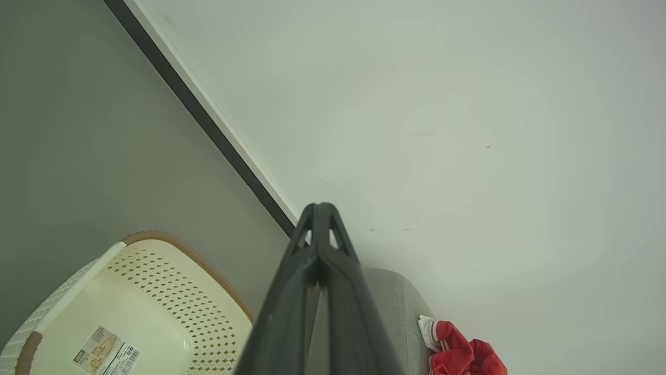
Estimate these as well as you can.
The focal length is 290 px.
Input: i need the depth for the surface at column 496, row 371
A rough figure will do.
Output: approximately 542 millimetres
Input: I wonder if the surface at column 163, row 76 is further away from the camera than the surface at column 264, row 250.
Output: no
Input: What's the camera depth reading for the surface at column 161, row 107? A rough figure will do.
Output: approximately 603 millimetres
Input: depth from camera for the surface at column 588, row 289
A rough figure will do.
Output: approximately 866 millimetres
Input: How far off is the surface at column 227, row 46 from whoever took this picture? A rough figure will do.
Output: approximately 577 millimetres
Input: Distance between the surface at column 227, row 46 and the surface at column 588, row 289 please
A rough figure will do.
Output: approximately 1208 millimetres
